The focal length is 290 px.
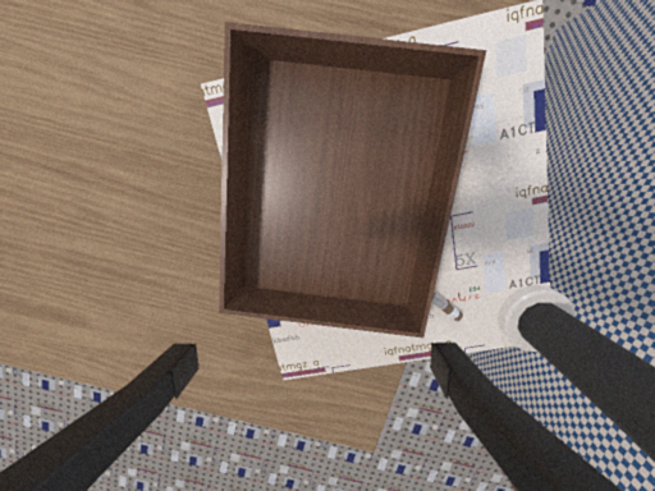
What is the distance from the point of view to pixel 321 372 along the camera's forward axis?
43.8 cm

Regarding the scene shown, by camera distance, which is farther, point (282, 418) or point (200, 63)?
point (282, 418)

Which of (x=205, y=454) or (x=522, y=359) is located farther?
(x=205, y=454)

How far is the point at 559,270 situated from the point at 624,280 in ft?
0.450

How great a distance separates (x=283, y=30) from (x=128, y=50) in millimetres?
212

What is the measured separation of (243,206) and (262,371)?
254 millimetres

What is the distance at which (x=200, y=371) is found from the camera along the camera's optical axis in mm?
448

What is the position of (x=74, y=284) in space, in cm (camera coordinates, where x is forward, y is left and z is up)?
(42.1, 36.7, -5.7)

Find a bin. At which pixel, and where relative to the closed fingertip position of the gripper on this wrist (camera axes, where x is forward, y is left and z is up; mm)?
(339, 174), offset (241, -21, 135)

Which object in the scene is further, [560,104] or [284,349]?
[560,104]

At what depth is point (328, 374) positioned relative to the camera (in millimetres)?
439

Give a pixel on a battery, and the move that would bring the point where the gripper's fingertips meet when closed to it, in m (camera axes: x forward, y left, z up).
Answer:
(447, 307), offset (0.267, -0.166, -0.037)

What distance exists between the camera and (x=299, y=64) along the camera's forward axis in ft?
1.099

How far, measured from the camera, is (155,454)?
4.324 feet

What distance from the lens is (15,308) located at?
1.429 ft

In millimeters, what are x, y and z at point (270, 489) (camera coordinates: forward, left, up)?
(1338, 262, -1124)

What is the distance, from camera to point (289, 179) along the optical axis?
0.367m

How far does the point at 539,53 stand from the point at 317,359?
1.552 feet

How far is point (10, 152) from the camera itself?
1.242ft
